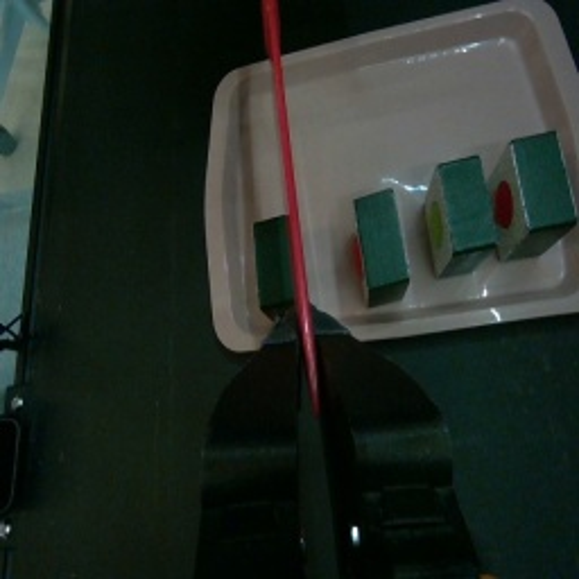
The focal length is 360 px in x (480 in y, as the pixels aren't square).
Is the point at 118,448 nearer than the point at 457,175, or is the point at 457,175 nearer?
the point at 457,175

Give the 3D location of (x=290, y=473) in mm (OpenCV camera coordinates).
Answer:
(0, 28, 70)

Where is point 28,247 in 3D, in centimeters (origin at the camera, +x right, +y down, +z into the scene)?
(-18.7, -2.1, 24.9)

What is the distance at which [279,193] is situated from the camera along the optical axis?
222mm

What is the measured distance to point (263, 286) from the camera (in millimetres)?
177

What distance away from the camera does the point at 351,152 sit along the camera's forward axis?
219 mm

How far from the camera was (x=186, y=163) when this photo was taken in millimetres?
242

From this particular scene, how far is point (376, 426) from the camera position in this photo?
74 millimetres

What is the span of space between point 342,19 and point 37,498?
0.301 meters

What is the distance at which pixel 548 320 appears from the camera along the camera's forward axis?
7.09 inches

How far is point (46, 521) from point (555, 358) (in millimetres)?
285

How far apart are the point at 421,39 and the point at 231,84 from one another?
0.406 feet

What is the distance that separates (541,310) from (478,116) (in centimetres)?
9.4

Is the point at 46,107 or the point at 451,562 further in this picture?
the point at 46,107

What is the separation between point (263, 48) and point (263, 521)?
24.6cm

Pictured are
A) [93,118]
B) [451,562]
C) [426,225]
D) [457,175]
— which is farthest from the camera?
[93,118]

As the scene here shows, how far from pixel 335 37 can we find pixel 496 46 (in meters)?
0.101

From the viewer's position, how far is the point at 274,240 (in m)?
0.180

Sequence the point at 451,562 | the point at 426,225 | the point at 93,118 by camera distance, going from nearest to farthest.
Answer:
the point at 451,562
the point at 426,225
the point at 93,118

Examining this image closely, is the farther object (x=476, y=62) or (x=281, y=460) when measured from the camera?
(x=476, y=62)

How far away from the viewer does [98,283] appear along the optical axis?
0.232m

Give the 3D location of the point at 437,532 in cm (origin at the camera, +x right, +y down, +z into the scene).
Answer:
(2.8, 3.5, 6.7)

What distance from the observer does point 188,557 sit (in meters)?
0.186
